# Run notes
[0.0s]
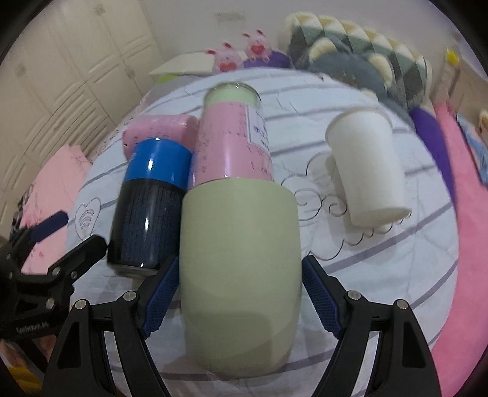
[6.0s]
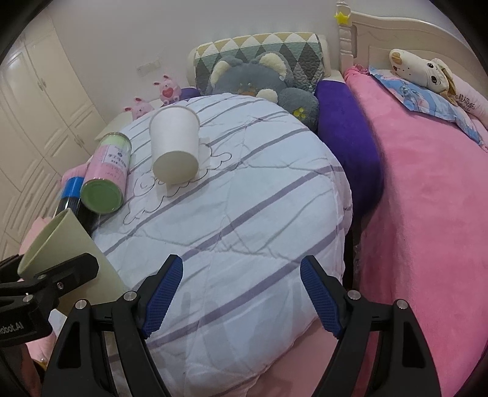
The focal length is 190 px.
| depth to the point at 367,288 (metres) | 0.40 |
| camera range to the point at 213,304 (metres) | 0.13 |
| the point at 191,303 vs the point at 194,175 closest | point at 191,303 |
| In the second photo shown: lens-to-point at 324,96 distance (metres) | 0.56 |
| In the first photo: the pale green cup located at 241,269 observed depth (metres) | 0.09 |
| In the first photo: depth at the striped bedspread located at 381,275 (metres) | 0.12 |
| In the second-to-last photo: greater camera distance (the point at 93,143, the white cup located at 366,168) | point at 93,143 |
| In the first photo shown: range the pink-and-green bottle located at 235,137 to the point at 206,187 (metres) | 0.05 |
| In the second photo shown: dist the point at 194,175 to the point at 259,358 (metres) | 0.19 |
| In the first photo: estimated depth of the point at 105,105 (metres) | 1.17 |
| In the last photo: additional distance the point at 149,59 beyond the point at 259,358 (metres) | 0.79 |
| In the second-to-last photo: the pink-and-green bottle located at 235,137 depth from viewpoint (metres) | 0.13 |
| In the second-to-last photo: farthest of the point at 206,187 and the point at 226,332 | point at 206,187 |
